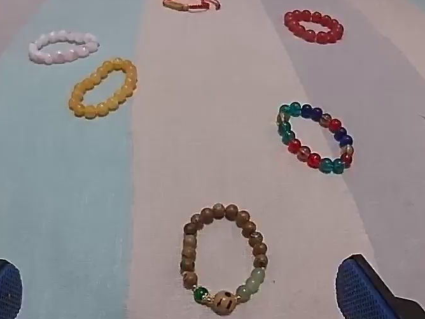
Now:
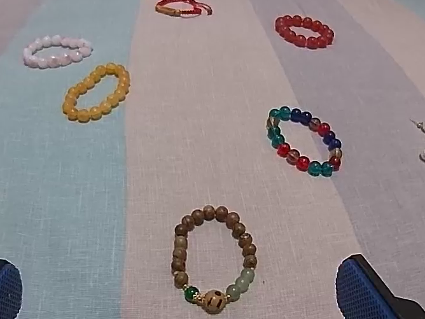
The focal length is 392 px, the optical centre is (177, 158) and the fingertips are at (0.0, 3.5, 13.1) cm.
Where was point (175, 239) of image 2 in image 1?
[184, 238]
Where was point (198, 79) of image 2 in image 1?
[205, 75]
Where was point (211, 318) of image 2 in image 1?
out of view
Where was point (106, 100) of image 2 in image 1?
[113, 96]
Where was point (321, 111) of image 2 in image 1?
[332, 106]
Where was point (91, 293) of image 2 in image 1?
[96, 294]
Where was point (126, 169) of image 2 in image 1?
[132, 167]
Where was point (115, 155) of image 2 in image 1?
[121, 153]
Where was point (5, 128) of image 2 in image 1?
[10, 126]
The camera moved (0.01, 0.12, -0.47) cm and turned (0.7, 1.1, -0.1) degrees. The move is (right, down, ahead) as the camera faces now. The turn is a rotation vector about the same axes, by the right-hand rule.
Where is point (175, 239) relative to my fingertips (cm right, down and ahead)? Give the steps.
Same point in image 1: (184, 238)
Lens distortion: small
Without the rotation = (184, 238) rotated by (-0.7, -1.1, 0.1) degrees = (176, 243)
Disparity in y = 243 - 239 = 4 px, too small to triangulate
Depth by eye ≈ 23.0 cm
Right of the camera = (x - centre x) · depth / focal length = (175 - 177) · 23.0 / 392 = -0.1 cm
Down from the camera = (y - centre y) · depth / focal length = (239 - 158) · 23.0 / 392 = 4.8 cm
Offset = (right, down, depth) - fingertips = (-0.1, 4.8, 23.0) - (0.0, 3.5, 13.1) = (-0.1, 1.3, 9.9) cm
Is that point where the fingertips would close? no
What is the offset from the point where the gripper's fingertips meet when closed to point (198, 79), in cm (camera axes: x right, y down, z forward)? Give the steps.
Same point in image 1: (205, 75)
Lens distortion: small
Without the rotation = (205, 75) rotated by (-0.7, -1.1, 0.1) degrees = (198, 80)
Disparity in y = 80 - 79 = 1 px, too small to triangulate
Depth by eye ≈ 35.4 cm
Right of the camera = (x - centre x) · depth / focal length = (198 - 177) · 35.4 / 392 = 1.9 cm
Down from the camera = (y - centre y) · depth / focal length = (79 - 158) · 35.4 / 392 = -7.1 cm
Offset = (right, down, depth) - fingertips = (1.9, -7.1, 35.4) - (0.0, 3.5, 13.1) = (1.9, -10.6, 22.3) cm
Is that point where the fingertips would close? no
